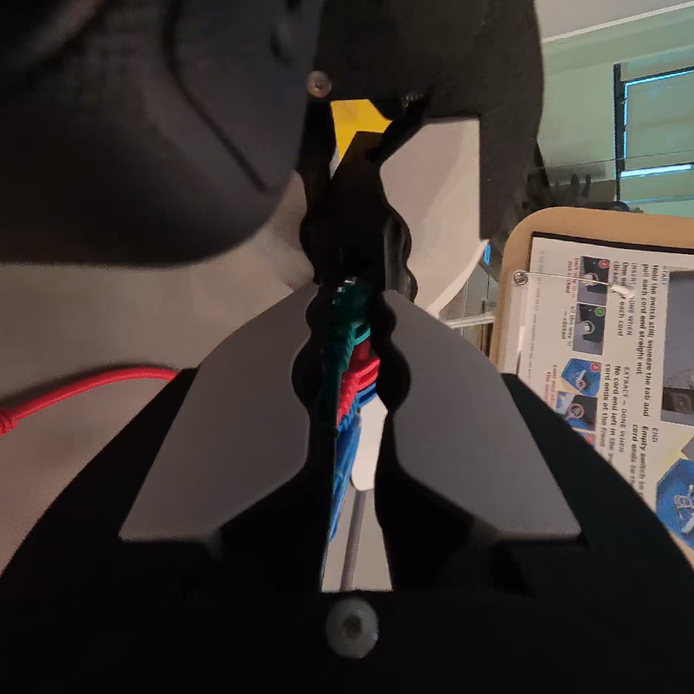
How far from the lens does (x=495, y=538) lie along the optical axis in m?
0.065

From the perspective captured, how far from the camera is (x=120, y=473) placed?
0.075 metres

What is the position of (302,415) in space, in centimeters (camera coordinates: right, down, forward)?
(-0.8, 1.2, 8.5)

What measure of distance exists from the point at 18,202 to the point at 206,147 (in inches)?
0.61

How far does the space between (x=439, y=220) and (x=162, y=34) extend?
10.4 cm

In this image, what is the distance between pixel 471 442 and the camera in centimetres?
7.9

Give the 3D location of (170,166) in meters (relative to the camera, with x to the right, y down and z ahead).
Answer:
(-0.014, -0.015, 0.036)

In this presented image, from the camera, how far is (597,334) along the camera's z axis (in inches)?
14.24

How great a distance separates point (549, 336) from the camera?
0.366 meters

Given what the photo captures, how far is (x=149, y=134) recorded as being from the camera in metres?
0.033

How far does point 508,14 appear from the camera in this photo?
0.271ft

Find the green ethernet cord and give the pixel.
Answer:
[336,366]

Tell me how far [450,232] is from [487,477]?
8.0 centimetres

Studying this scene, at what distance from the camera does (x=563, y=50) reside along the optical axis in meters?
2.936
